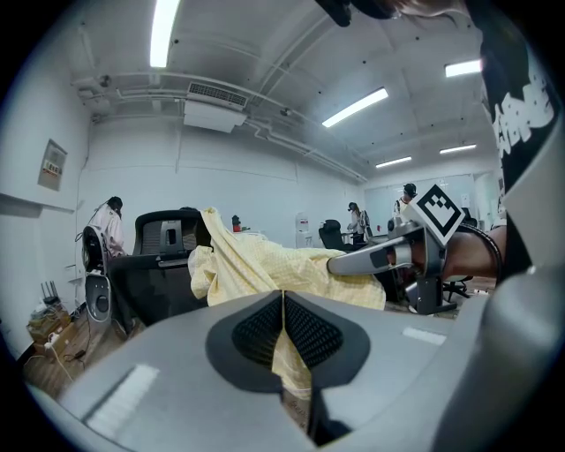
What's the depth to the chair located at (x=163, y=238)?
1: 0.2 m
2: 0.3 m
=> 2
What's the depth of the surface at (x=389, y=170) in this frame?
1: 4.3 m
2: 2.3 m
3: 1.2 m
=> 1
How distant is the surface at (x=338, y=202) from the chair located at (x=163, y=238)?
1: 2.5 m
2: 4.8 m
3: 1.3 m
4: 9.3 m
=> 2
